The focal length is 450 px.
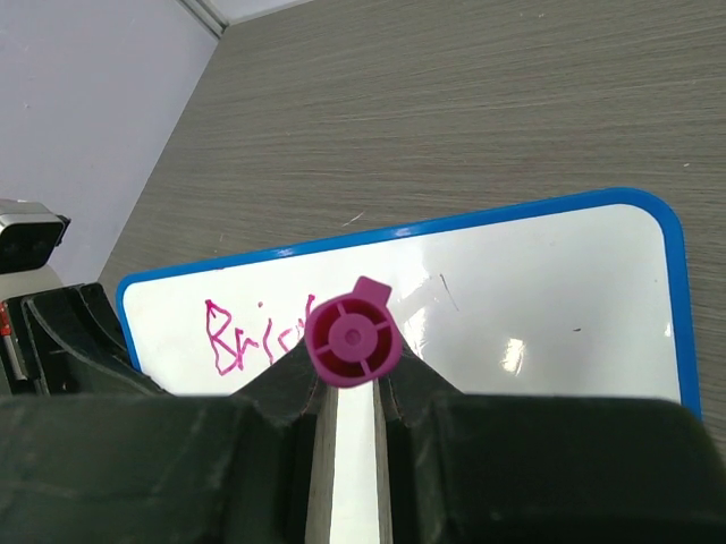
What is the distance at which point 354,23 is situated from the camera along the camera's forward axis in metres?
0.532

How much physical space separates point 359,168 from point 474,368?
0.281 m

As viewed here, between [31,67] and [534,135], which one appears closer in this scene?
[534,135]

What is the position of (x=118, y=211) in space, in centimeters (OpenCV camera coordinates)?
(-38.2, -9.3, 68.3)

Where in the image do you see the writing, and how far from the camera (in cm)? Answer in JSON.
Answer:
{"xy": [250, 340], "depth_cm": 23.9}

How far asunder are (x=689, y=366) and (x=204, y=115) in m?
0.657

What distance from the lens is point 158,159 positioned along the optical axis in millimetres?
721

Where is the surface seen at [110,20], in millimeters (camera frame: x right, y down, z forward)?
(-372, -367, 643)

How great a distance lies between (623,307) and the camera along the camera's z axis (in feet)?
0.537

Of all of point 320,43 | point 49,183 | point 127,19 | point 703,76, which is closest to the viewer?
point 703,76

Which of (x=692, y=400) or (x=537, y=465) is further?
(x=692, y=400)

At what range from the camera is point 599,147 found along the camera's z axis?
1.018 ft

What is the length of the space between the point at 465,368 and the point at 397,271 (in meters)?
0.053

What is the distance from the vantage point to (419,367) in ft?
0.315

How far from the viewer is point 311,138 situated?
488 mm

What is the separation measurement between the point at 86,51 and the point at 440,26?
0.510m

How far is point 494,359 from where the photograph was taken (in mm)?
190

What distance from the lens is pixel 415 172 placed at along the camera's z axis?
39.0 centimetres
